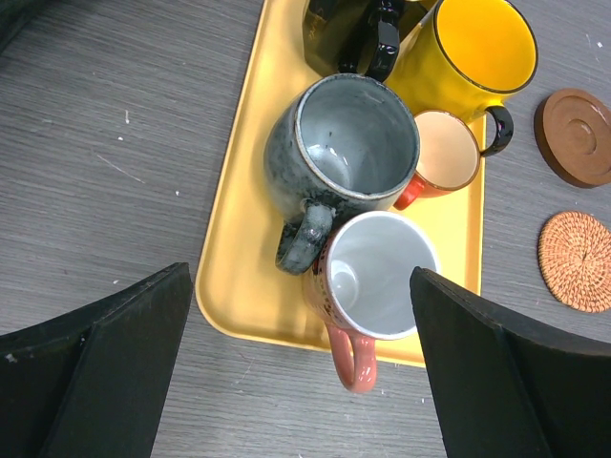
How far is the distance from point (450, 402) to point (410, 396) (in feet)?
0.629

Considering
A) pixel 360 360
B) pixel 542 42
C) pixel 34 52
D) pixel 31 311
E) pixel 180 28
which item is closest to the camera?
pixel 360 360

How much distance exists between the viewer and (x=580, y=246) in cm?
35.5

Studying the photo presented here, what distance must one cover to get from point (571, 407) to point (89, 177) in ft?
0.911

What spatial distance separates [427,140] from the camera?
0.274 m

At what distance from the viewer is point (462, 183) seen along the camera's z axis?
0.270 m

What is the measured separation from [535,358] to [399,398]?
23.4 cm

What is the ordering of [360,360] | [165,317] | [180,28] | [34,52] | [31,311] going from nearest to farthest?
[165,317] → [360,360] → [31,311] → [34,52] → [180,28]

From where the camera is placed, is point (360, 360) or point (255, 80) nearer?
point (360, 360)

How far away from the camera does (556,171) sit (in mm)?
373

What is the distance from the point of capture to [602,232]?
366mm

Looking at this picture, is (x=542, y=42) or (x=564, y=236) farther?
(x=542, y=42)

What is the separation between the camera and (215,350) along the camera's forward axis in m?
0.251

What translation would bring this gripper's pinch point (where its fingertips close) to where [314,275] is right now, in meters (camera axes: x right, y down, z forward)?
(0.008, 0.009, 0.063)

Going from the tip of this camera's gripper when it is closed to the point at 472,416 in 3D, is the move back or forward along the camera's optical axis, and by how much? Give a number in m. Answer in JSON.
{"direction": "back", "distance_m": 0.054}

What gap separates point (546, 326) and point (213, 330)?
0.208 m

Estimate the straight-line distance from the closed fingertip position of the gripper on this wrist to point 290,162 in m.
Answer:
0.083

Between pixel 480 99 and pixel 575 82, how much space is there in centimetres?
24.3

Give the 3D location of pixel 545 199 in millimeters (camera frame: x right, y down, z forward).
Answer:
(236, -29, 364)

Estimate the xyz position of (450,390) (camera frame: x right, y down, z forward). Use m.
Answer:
(0.043, 0.047, 0.109)

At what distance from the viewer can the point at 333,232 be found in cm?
21.1

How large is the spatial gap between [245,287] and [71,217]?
124mm

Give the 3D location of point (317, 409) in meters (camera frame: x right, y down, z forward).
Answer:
(0.009, 0.126, 0.261)

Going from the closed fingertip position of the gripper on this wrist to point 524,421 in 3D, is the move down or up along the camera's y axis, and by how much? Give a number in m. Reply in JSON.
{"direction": "down", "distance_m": 0.021}

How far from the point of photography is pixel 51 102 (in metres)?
0.256

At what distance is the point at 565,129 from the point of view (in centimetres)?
38.3

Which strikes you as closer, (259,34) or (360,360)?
(360,360)
